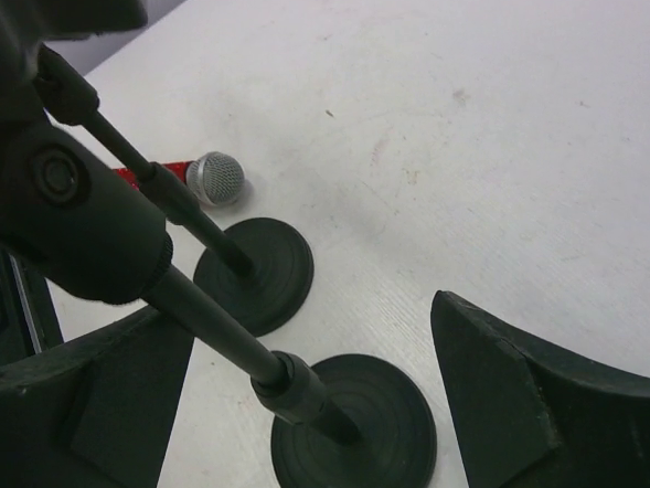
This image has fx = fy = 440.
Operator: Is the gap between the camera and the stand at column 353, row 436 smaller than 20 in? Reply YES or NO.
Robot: YES
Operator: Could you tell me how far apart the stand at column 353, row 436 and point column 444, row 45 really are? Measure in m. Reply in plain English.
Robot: distance from the stand at column 353, row 436 to point column 444, row 45 is roughly 0.384 m
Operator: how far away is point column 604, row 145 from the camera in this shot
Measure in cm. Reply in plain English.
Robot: From the viewpoint of this photo, point column 604, row 145 is 34.0 cm away.
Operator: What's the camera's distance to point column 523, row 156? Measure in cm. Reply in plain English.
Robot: From the viewpoint of this photo, point column 523, row 156 is 35.7 cm away.
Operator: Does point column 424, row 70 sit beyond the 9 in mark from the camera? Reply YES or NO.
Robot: YES
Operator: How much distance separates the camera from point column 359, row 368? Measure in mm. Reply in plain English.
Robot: Point column 359, row 368 lies at roughly 303 mm from the camera.
